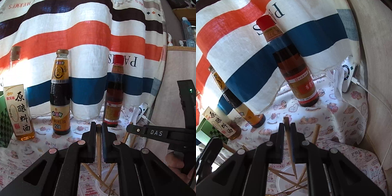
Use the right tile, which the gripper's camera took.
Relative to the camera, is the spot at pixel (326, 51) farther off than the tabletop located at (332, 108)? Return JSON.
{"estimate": false}
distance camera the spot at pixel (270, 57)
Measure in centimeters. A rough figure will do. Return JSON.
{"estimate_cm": 20}
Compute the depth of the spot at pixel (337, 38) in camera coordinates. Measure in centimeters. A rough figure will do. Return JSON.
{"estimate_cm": 16}
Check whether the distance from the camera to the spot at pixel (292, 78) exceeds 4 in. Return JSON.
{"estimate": true}
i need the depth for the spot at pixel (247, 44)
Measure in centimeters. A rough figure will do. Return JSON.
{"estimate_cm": 15}
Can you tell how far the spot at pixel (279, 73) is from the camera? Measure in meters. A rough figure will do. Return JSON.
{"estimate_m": 0.23}
